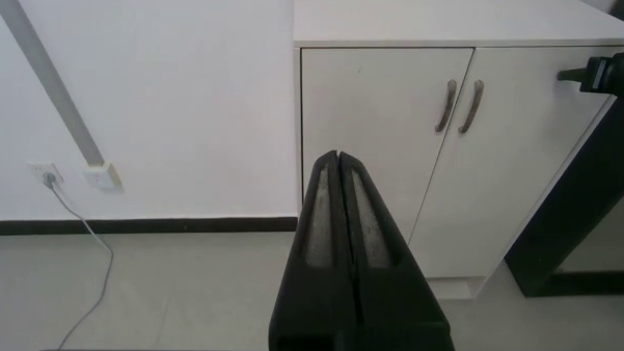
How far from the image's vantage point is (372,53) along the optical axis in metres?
0.428

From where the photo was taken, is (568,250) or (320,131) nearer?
(320,131)

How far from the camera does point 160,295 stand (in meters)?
0.923

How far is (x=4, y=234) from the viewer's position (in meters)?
1.051

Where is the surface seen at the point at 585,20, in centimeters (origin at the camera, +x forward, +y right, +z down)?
(48.8, 39.0, -22.2)

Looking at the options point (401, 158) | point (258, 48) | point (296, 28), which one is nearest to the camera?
point (296, 28)

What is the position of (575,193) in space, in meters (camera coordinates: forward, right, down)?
(0.738, 0.573, 0.039)

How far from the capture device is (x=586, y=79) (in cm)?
40.2

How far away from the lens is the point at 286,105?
76.8cm

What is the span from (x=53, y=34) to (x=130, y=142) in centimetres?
26.7

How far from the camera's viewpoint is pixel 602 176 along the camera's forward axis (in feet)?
2.208

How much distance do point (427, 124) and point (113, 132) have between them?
0.711m

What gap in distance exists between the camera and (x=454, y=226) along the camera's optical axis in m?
0.697

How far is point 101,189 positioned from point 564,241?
1.173 m

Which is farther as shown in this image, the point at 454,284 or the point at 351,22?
the point at 454,284

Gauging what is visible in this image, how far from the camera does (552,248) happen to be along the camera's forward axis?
0.808 metres

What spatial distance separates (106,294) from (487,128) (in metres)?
1.005

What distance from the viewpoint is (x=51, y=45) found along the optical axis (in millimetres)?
667

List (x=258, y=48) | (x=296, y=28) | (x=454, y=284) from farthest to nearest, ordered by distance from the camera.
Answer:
(x=454, y=284), (x=258, y=48), (x=296, y=28)

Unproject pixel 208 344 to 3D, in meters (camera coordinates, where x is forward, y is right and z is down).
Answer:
(0.822, -0.254, 0.411)

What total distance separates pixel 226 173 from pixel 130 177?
0.850 ft

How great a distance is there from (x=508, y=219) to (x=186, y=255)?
2.786 feet

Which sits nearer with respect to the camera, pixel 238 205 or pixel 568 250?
pixel 568 250
